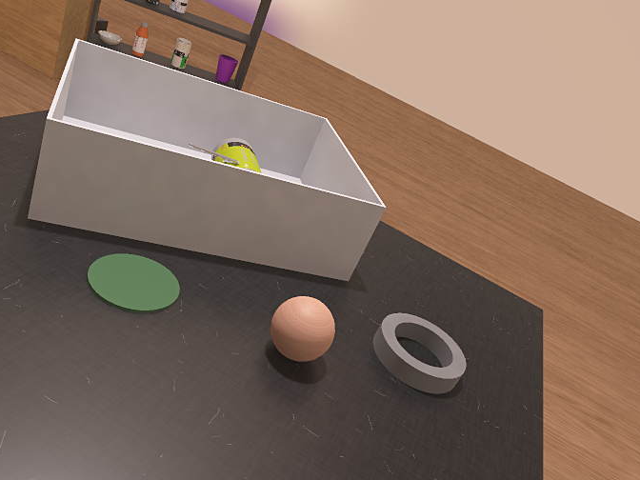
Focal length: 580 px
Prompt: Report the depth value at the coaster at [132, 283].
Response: around 59.6 centimeters

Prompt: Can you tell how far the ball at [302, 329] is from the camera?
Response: around 56.3 centimeters

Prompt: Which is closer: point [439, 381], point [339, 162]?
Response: point [439, 381]

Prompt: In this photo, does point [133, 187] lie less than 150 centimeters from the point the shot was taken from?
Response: yes

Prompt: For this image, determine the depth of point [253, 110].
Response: around 93.1 centimeters

